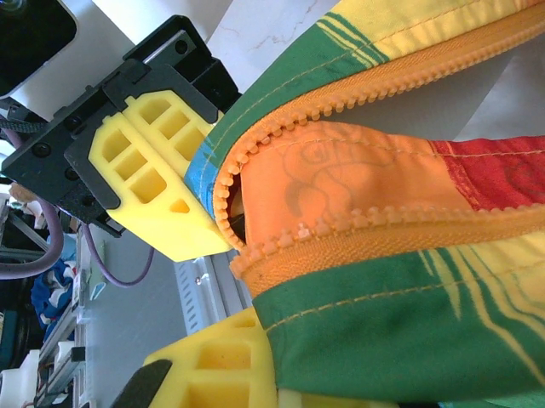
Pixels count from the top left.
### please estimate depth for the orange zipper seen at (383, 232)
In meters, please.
0.06 meters

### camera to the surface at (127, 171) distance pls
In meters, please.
0.12 meters

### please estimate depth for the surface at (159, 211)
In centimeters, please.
11 centimeters

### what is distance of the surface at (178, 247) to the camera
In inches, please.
5 inches

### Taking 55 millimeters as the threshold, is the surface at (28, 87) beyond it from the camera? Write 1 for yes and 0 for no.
1

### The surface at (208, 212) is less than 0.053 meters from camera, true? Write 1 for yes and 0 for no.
0

